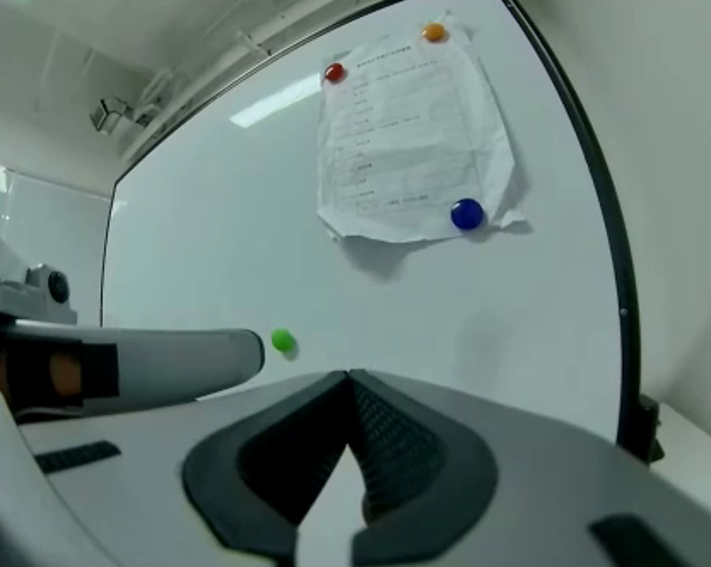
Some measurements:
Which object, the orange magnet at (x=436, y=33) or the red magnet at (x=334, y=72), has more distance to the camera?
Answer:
It would be the red magnet.
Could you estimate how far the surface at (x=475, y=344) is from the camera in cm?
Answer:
That's 22.3 centimetres.
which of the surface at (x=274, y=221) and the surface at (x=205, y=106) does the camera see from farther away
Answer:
The surface at (x=205, y=106) lies farther out.
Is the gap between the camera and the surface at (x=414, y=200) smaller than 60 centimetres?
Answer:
Yes
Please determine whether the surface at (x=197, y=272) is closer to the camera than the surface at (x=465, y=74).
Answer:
No
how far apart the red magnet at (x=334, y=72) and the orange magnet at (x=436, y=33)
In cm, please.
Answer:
approx 14.6 centimetres
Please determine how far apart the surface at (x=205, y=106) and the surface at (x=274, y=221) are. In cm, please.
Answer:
It comes to 37.9 centimetres.
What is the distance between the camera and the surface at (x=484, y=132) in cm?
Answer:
Looks like 21.3 centimetres.
